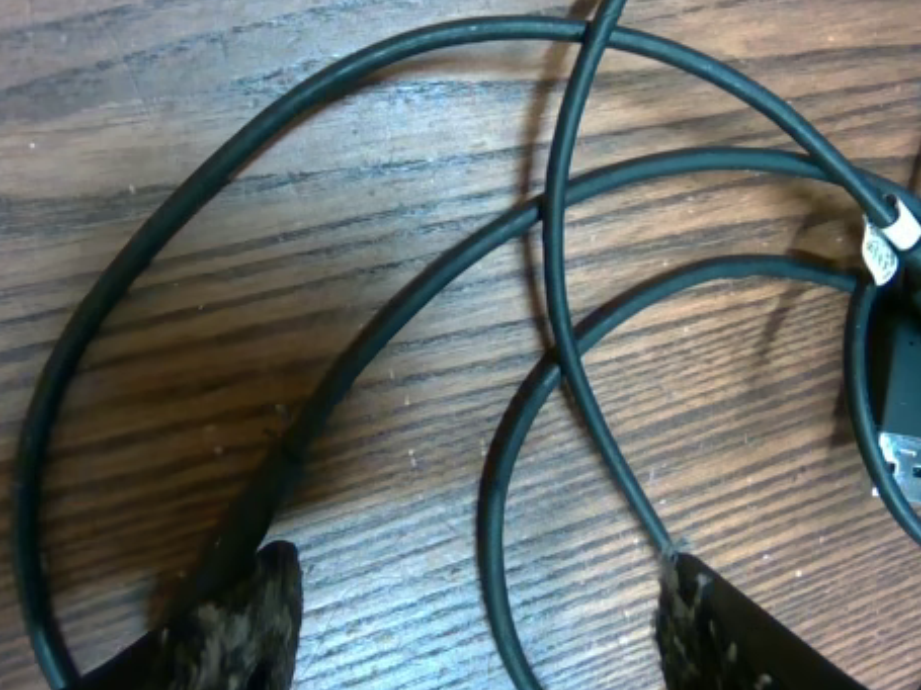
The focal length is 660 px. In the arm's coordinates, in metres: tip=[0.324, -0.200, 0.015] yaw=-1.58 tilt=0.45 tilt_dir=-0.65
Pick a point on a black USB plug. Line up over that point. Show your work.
Black USB plug: pixel (907, 359)
Going straight down, the gripper lands at: (446, 524)
Gap right in the picture: about 0.094 m
Gap up in the picture: about 0.030 m
Picture right, in the arm's axes = (cos(yaw), sin(yaw)) = (cos(-1.58), sin(-1.58)) = (-0.009, -1.000)
Picture up, in the arm's axes = (-sin(yaw), cos(yaw)) = (1.000, -0.009)
Move = gap right * picture right + gap up * picture up = 0.094 * (-0.009, -1.000) + 0.030 * (1.000, -0.009) = (0.029, -0.094) m
Goal = tip + move = (0.324, -0.200) + (0.029, -0.094) = (0.353, -0.294) m
Length of the move = sqrt(0.029^2 + (-0.094)^2) = 0.098 m
Lined up to begin with (within 0.02 m)? 0.098 >= 0.02, so no
